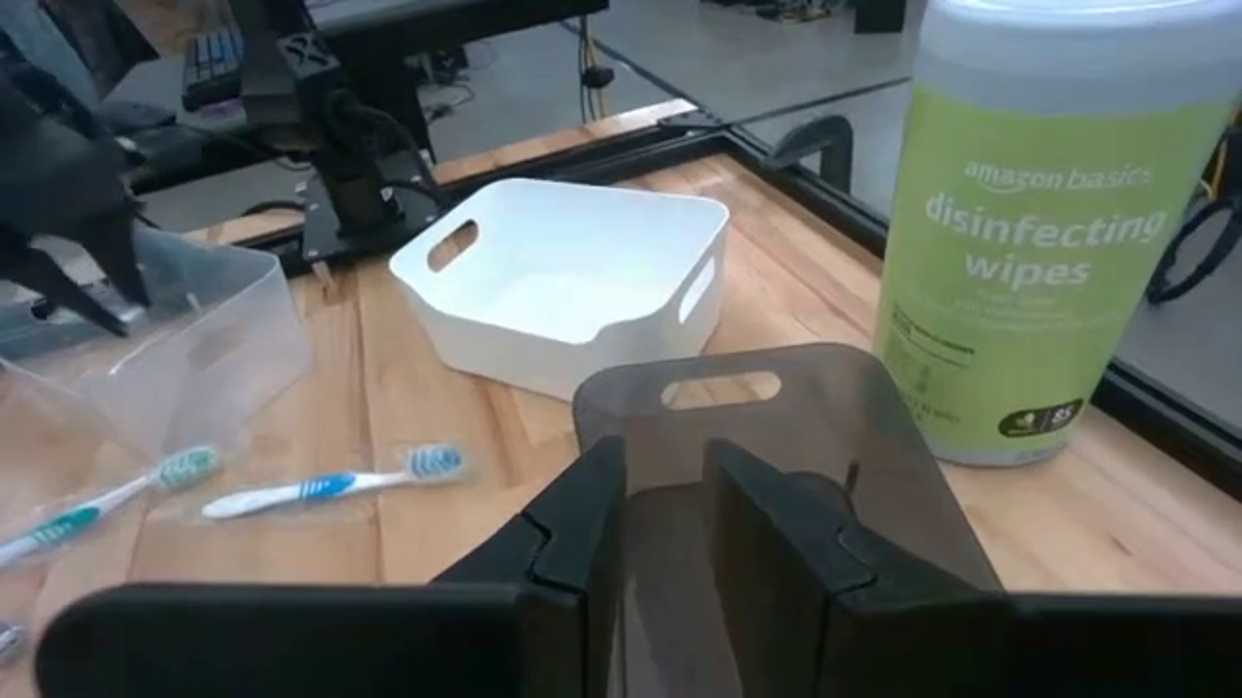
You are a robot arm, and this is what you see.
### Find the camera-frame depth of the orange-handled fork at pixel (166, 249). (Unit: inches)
I can't spot any orange-handled fork.

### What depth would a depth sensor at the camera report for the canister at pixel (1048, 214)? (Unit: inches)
9.1 inches, roughly.

